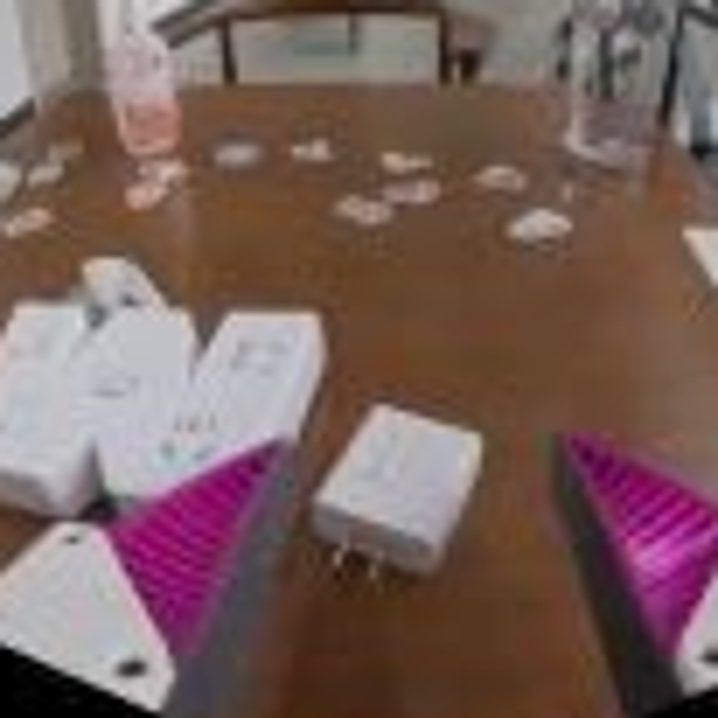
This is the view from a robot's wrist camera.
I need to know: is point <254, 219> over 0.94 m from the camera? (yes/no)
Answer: No.
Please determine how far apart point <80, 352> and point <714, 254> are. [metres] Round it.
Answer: About 0.37 m.
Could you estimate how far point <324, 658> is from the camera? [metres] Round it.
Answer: About 0.19 m.
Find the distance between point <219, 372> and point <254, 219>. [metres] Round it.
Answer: About 0.19 m.
